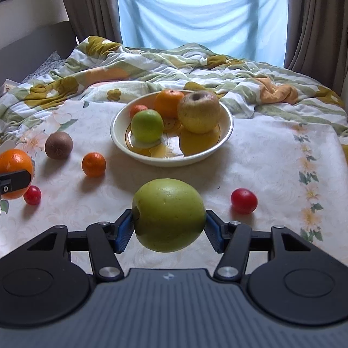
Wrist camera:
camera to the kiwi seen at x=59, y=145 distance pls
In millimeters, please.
303 mm
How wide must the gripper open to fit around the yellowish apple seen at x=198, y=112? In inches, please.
2.6 in
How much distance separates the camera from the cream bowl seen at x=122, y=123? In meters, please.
0.341 m
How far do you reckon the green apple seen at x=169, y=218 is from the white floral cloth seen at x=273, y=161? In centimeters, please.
23.9 cm
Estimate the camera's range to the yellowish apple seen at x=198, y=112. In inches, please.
11.2 in
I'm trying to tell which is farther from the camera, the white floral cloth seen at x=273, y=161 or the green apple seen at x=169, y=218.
the white floral cloth
